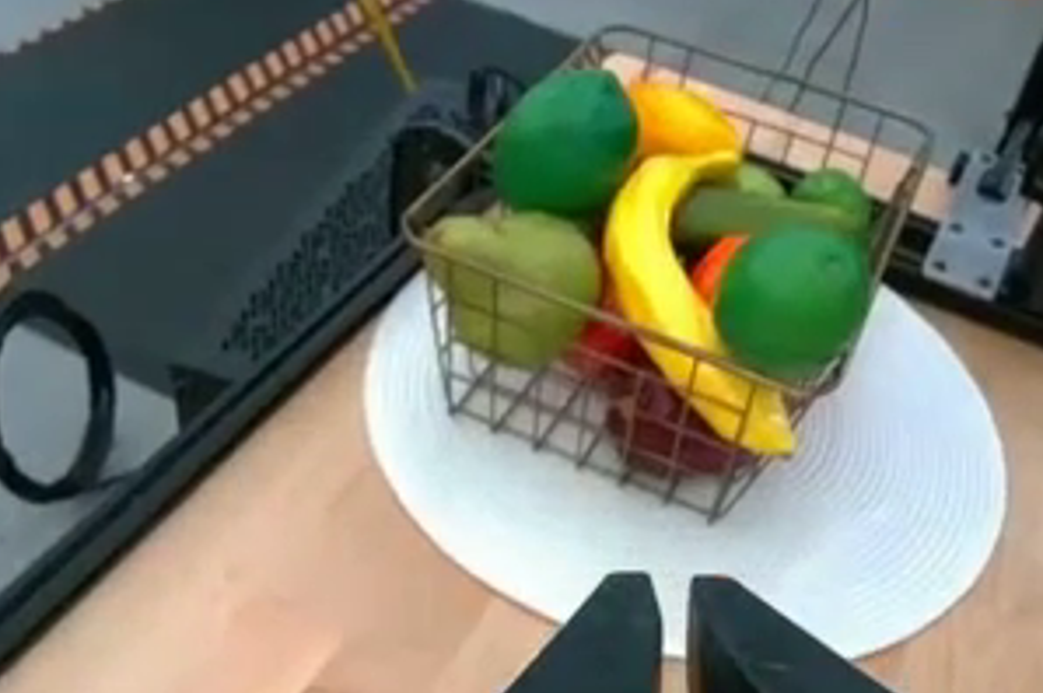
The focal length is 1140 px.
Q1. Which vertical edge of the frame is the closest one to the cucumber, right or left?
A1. Right

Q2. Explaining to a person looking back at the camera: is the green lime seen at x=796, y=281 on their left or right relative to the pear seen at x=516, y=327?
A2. Left

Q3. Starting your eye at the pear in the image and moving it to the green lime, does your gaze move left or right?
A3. Right

